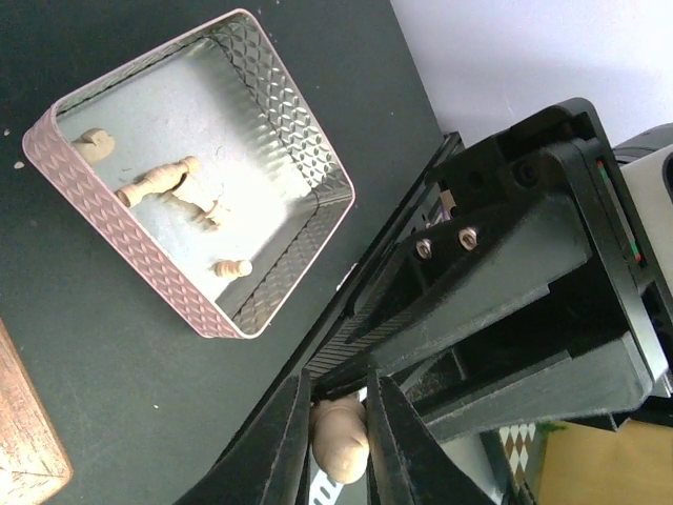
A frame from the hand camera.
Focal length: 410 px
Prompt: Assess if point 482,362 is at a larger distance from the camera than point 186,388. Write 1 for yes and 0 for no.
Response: 0

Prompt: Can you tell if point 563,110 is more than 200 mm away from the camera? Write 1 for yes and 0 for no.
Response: 0

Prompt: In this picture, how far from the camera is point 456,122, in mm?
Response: roughly 650 mm

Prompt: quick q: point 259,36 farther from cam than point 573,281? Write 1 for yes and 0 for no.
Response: 1

